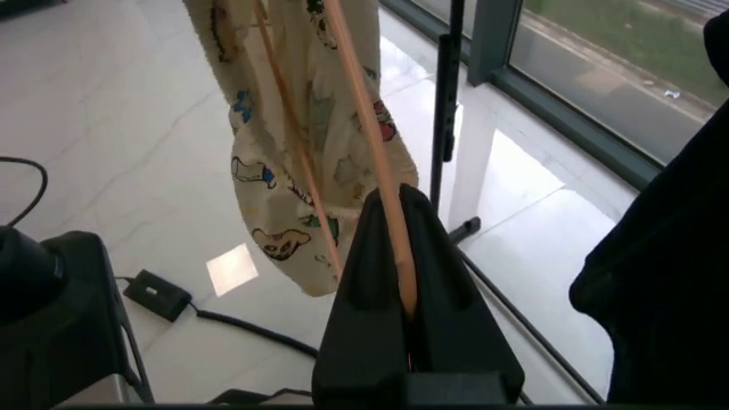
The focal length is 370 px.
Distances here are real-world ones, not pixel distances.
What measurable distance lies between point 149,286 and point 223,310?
25.0 centimetres

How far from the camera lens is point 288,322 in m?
0.988

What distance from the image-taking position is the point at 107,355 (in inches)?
14.25

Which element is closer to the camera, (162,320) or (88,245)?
(88,245)

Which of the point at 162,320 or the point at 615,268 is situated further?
the point at 162,320

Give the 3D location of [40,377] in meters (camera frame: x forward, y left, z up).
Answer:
(0.354, 0.315, -0.168)

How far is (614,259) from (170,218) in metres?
1.281

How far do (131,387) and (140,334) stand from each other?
0.810 m

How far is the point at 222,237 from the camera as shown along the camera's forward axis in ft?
3.924

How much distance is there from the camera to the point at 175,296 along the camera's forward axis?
104.4 centimetres

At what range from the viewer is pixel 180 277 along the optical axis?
3.685 feet

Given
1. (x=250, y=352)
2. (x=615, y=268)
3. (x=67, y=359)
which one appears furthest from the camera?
(x=250, y=352)

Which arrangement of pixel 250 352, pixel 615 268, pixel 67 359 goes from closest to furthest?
1. pixel 67 359
2. pixel 615 268
3. pixel 250 352

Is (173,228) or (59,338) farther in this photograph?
(173,228)

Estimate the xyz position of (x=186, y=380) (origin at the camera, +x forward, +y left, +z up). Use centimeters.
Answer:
(92.9, 45.2, -44.8)

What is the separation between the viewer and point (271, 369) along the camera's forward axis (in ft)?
3.026

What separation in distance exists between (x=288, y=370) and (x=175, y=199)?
773mm

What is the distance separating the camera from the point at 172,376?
0.939 metres

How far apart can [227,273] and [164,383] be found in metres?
0.320

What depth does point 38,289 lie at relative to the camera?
0.393m

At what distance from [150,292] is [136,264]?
0.526ft

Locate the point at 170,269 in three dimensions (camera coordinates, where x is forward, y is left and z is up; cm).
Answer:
(114.6, 60.5, -20.1)

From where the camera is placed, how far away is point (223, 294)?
1.066 meters
